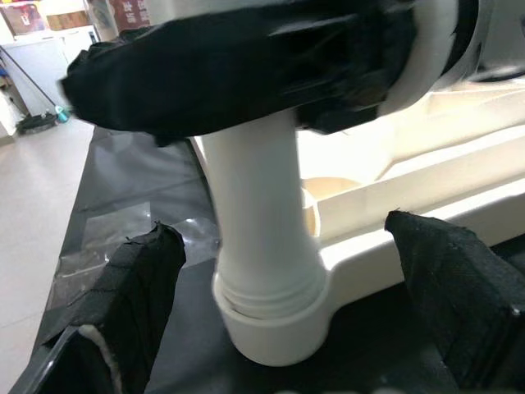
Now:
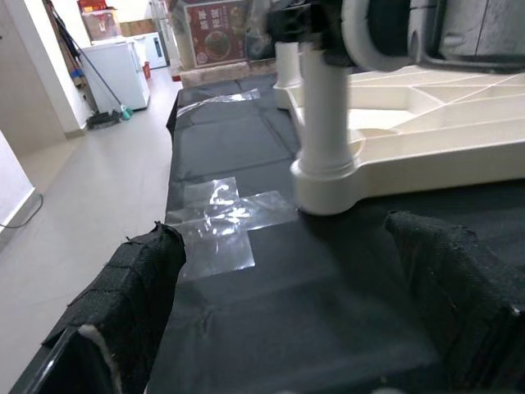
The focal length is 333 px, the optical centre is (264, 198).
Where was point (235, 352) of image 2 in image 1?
out of view
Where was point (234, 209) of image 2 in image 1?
hidden
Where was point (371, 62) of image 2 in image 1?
moved
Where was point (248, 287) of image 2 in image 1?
hidden
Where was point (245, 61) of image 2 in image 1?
hidden
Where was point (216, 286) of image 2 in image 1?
hidden
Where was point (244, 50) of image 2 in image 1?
hidden
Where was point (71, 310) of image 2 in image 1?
on the gripper
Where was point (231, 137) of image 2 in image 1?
[153, 150]
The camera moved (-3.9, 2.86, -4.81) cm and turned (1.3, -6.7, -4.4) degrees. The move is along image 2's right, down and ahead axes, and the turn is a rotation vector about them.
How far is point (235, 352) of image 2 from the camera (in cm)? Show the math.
In image 1: out of view, so can't triangulate
Depth by eye: about 19.3 cm
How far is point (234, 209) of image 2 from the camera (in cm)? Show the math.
In image 1: hidden, so can't triangulate
Depth by eye: about 32.2 cm
